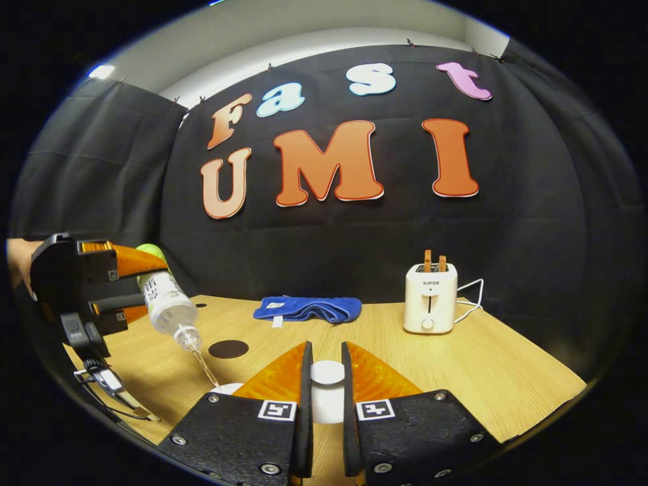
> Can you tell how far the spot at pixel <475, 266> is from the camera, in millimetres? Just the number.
504
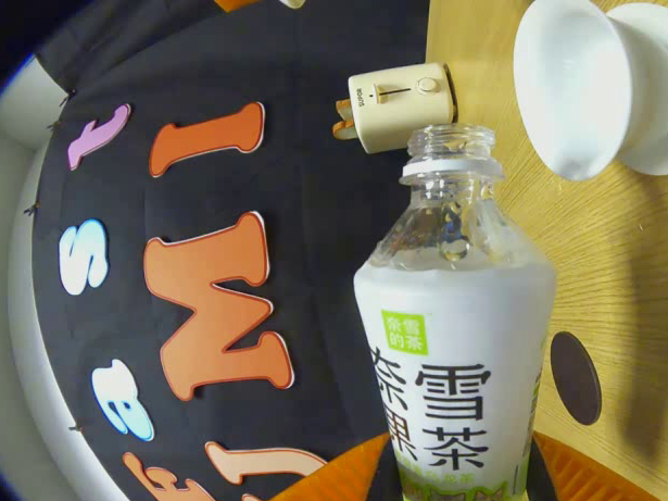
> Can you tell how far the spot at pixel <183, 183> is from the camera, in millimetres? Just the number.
696
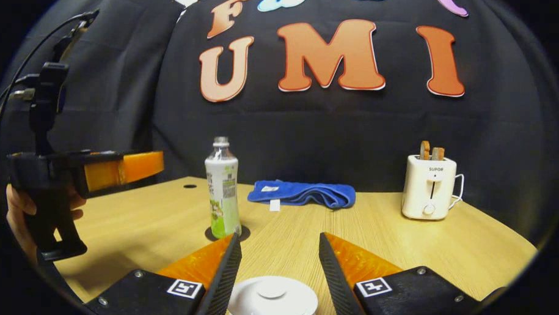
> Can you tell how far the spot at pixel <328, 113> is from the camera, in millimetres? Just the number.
571
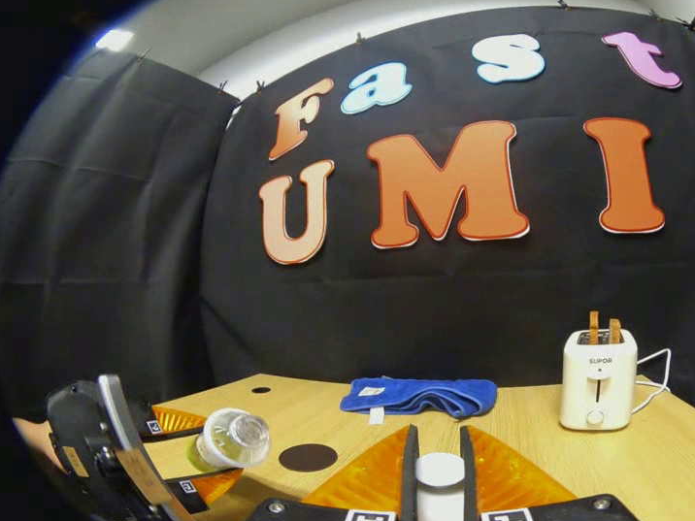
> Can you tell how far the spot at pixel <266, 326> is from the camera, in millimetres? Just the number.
890
